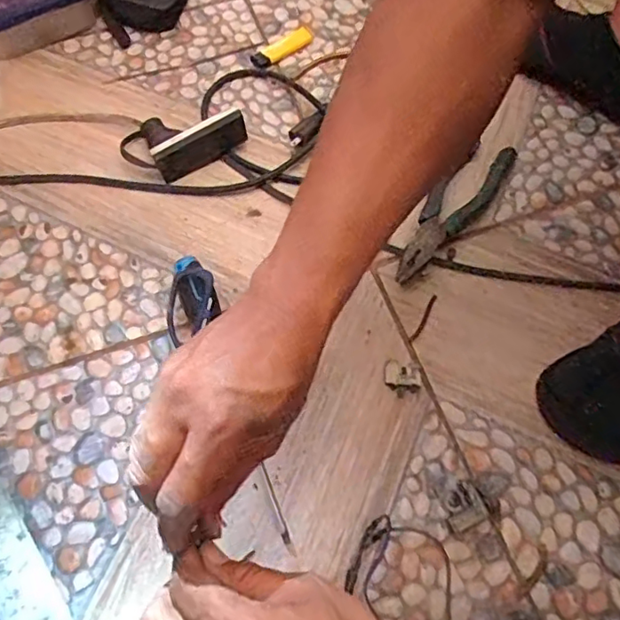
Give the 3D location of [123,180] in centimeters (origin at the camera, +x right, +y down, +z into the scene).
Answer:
(-20.0, -13.9, 59.8)

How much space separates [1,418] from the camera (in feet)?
1.654

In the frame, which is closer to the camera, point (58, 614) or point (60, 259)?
point (58, 614)

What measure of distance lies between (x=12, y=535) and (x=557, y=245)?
0.558m

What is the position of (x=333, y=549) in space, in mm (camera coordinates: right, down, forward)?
(17, 192, 502)

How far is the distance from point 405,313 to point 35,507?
1.210ft

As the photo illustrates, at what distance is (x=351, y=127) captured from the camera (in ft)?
1.092

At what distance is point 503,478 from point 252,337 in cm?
31.7

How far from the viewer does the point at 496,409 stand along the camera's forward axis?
0.562 m

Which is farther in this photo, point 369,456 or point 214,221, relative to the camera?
point 214,221

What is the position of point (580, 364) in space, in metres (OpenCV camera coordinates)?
(0.248, 0.048, 0.581)

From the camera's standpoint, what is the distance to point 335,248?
329mm

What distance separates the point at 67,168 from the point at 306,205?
1.213 ft

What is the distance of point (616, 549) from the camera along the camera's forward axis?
20.77 inches

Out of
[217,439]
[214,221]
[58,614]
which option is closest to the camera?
[217,439]

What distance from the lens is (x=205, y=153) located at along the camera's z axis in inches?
23.36

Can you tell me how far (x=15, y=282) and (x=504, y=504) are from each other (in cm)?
49.0

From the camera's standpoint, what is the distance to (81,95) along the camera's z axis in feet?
2.053

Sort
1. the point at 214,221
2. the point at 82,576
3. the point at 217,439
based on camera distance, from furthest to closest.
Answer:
1. the point at 214,221
2. the point at 82,576
3. the point at 217,439

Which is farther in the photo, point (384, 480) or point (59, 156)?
point (59, 156)

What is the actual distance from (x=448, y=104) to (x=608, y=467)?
0.377 metres

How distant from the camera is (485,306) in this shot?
0.602 meters

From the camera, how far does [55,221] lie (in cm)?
57.1
